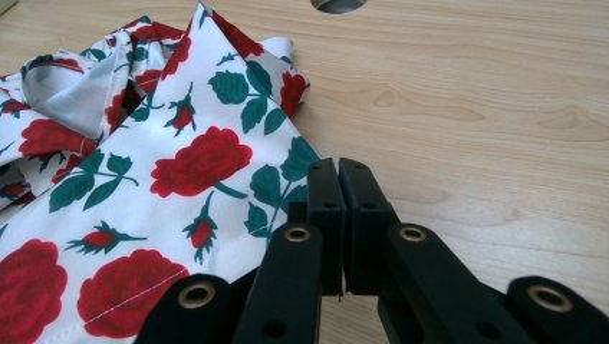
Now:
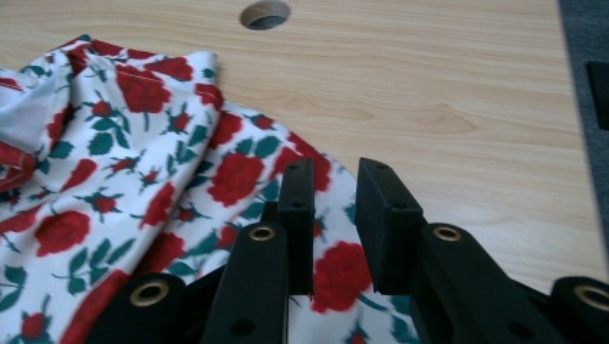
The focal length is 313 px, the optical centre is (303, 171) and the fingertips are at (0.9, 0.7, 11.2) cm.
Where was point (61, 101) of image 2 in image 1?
[120, 81]
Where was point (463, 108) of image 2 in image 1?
[599, 110]
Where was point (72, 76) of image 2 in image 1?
[133, 57]
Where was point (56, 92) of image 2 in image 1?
[116, 71]
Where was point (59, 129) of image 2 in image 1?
[118, 114]
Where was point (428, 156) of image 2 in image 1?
[561, 169]
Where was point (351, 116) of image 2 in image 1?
[455, 116]
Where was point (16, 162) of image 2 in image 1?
[78, 149]
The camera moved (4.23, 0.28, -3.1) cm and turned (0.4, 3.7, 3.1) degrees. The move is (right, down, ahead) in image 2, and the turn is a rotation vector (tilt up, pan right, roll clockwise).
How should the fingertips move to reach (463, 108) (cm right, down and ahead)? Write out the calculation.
Same point in image 1: (599, 110)
Lens distortion: small
Corrected for the turn = (599, 110) rotated by (-0.4, -3.7, -3.1) degrees = (559, 101)
Shift in x = 559 − 463 = 96 px
Pixels from centre = 559 − 303 = 256 px
Depth = (focal length × move right − pixels from centre × move ahead) ÷ shift = (313 × 4.23 − 256 × (-3.1)) ÷ 96 = (1323.99 − (-793.6)) ÷ 96 = 2117.59 ÷ 96 = 22.1 cm
Right of the camera = (x − centre x) × depth ÷ focal length = (463 − 303) × 22.1 ÷ 313 = 11.3 cm
Down from the camera = (y − centre y) × depth ÷ focal length = (108 − 171) × 22.1 ÷ 313 = -4.4 cm
From the fingertips = (right, down, depth) − fingertips = (11.3, -4.4, 22.1) − (0.9, 0.7, 11.2) = (10.4, -5.1, 10.9) cm
Is that point where the fingertips would close? no
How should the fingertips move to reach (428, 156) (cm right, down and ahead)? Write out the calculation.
Same point in image 1: (561, 169)
Lens distortion: small
Corrected for the turn = (561, 169) rotated by (-0.4, -3.7, -3.1) degrees = (528, 158)
Shift in x = 528 − 428 = 100 px
Pixels from centre = 528 − 303 = 225 px
Depth = (focal length × move right − pixels from centre × move ahead) ÷ shift = (313 × 4.23 − 225 × (-3.1)) ÷ 100 = (1323.99 − (-697.5)) ÷ 100 = 2021.49 ÷ 100 = 20.2 cm
Right of the camera = (x − centre x) × depth ÷ focal length = (428 − 303) × 20.2 ÷ 313 = 8.1 cm
Down from the camera = (y − centre y) × depth ÷ focal length = (156 − 171) × 20.2 ÷ 313 = -1.0 cm
From the fingertips = (right, down, depth) − fingertips = (8.1, -1.0, 20.2) − (0.9, 0.7, 11.2) = (7.2, -1.7, 9.0) cm
Is that point where the fingertips would close? no
